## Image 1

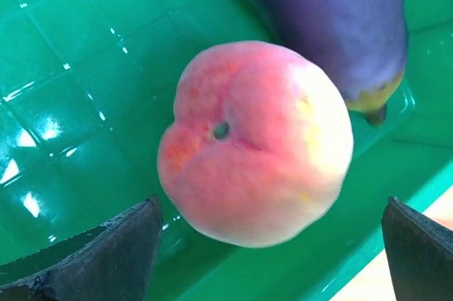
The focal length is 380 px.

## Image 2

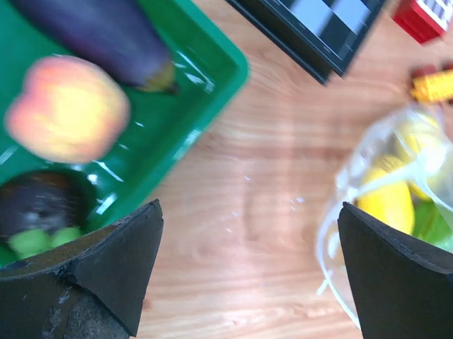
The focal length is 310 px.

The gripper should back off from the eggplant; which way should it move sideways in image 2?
Right.

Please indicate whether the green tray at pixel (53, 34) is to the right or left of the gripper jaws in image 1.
Left.

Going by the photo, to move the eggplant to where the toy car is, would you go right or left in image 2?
Right.

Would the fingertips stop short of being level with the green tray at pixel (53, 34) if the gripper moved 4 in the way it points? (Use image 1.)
Nope.

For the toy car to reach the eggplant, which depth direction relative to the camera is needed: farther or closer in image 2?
Closer.

